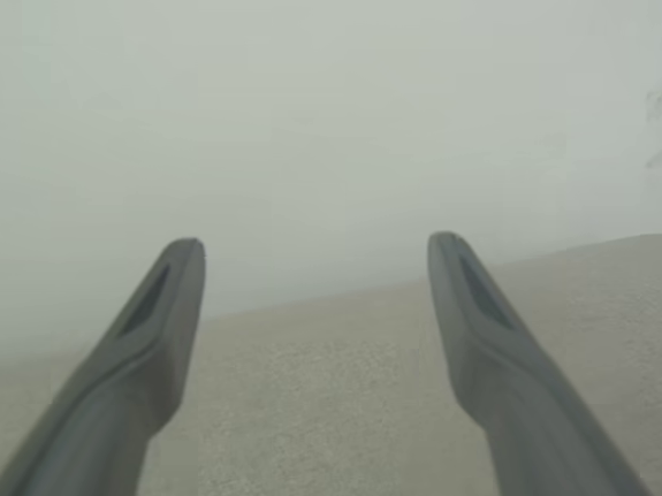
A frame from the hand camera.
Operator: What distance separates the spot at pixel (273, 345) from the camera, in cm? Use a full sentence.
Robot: The spot at pixel (273, 345) has a depth from the camera of 40 centimetres.
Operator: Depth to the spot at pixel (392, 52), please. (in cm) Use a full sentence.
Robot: The range from the camera to the spot at pixel (392, 52) is 57 centimetres.
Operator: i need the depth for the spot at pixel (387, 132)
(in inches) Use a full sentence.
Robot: From the viewpoint of this photo, the spot at pixel (387, 132) is 24 inches away.
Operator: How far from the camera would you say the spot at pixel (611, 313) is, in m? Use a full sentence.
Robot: The distance between the lens and the spot at pixel (611, 313) is 0.45 metres.
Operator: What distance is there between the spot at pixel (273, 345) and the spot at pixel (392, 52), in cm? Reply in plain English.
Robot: Straight-line distance, the spot at pixel (273, 345) to the spot at pixel (392, 52): 33 centimetres.
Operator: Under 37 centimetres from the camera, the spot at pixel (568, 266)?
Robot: no
